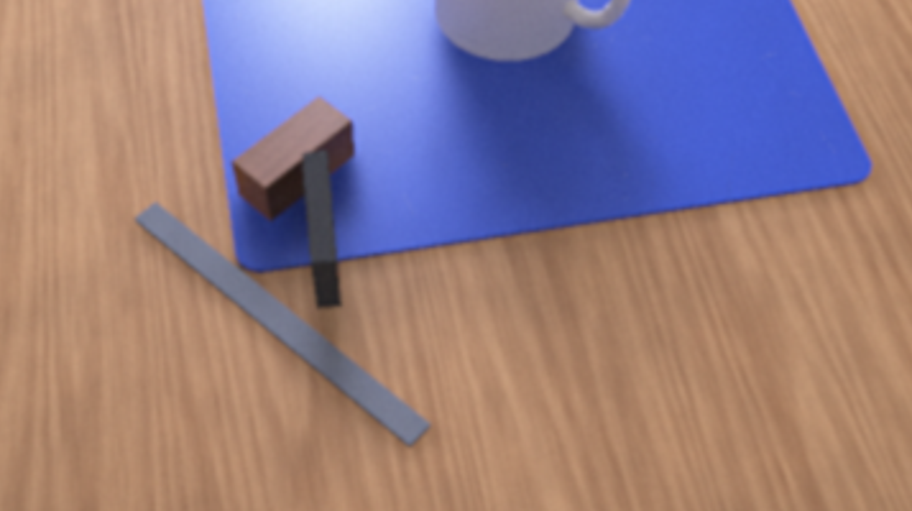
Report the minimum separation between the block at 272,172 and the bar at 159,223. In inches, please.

1.3 inches

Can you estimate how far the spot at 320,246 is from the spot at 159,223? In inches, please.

4.2 inches

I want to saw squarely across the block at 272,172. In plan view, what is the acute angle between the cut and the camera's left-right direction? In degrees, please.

39 degrees

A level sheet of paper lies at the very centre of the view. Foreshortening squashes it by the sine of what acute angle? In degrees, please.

55 degrees

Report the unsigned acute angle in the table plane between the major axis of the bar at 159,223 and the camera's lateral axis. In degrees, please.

41 degrees

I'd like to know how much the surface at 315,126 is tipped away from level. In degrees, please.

1 degree

